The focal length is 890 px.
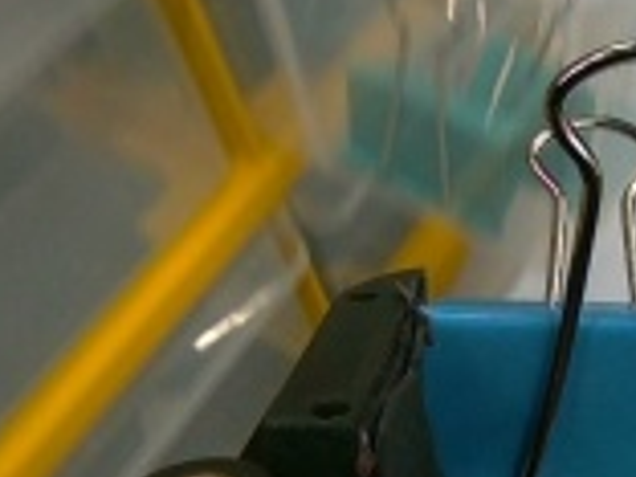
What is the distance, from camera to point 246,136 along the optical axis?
0.220 meters

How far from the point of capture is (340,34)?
0.183m

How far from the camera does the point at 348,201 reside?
0.801 feet

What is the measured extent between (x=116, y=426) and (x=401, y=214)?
0.428 ft

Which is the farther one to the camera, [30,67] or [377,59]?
[377,59]

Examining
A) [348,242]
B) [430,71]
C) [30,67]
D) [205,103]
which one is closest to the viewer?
[30,67]

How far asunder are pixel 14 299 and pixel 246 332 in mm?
60

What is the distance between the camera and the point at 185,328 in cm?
22.1

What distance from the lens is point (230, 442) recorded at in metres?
0.274

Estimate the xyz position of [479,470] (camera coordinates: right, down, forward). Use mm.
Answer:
(16, 24, 88)

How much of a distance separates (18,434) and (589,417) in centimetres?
14.6

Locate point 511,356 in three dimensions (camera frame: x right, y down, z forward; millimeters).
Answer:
(19, 12, 87)

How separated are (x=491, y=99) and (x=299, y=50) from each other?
1.63 inches

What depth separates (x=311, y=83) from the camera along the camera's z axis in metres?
0.198

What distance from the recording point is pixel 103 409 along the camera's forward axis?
0.686 ft

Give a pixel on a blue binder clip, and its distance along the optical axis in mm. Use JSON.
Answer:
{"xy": [609, 417], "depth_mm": 83}

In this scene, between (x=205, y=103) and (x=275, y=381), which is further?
(x=275, y=381)

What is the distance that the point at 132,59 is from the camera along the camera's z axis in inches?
7.42
